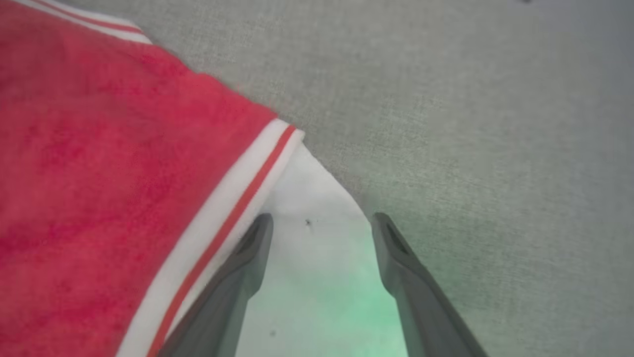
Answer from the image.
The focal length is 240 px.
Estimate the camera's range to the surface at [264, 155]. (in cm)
About 11.0 cm from the camera.
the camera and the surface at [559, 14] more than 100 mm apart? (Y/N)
Y
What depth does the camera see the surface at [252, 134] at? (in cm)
Looks like 11.3 cm.
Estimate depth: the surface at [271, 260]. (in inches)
Roughly 4.0 in.
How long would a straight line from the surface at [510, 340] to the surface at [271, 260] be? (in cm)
12.8 cm or so.
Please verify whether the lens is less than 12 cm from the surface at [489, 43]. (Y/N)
N
